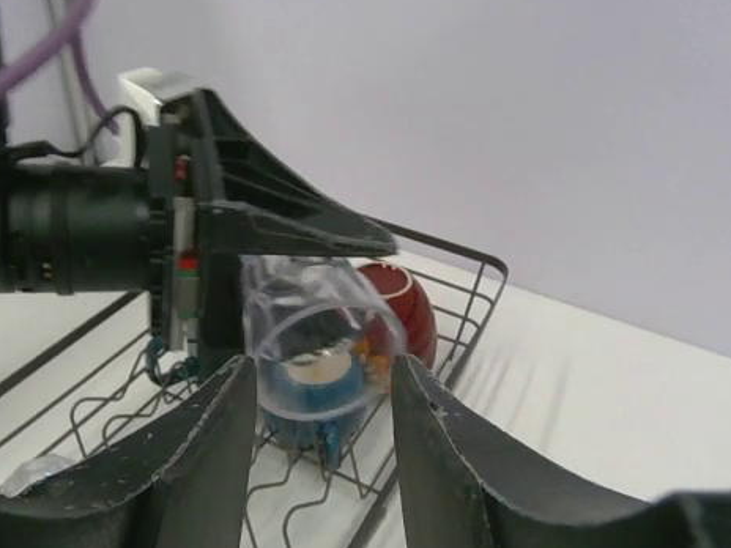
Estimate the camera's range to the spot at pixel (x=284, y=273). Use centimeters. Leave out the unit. 27.9
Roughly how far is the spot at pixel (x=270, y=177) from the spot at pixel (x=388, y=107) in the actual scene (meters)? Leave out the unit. 0.427
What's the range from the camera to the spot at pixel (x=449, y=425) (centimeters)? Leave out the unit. 9.9
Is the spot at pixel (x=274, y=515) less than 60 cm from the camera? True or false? True
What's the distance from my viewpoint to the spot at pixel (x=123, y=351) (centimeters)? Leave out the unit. 57.7
